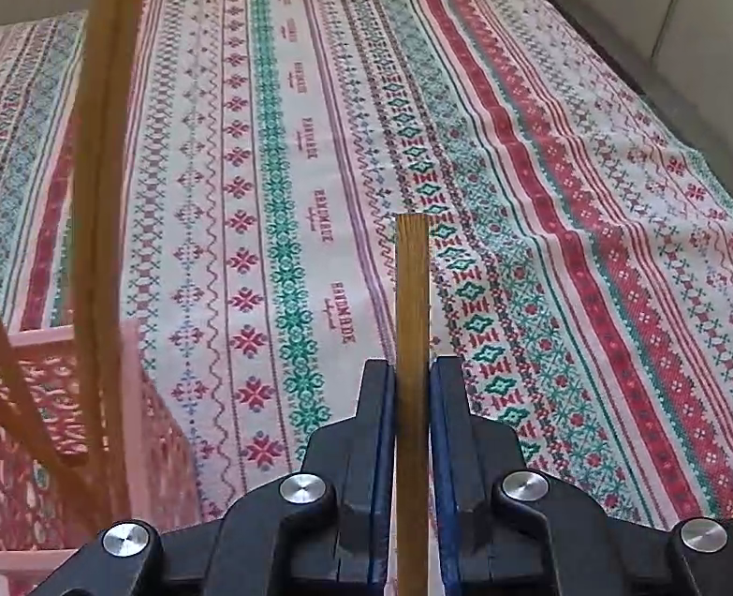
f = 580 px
[INFO] greater camera distance (the spot at column 144, row 56, the spot at column 600, row 192): The spot at column 144, row 56.
[INFO] greater camera distance (the spot at column 411, row 203, the spot at column 372, row 439): The spot at column 411, row 203.
[INFO] greater camera distance (the spot at column 559, row 203, the spot at column 556, row 514): The spot at column 559, row 203.
[INFO] estimated 3D distance, the spot at column 539, row 394 to the spot at column 144, row 56: 39.6 cm.
[INFO] the spot at column 539, row 394 depth (from camera): 27.4 cm.
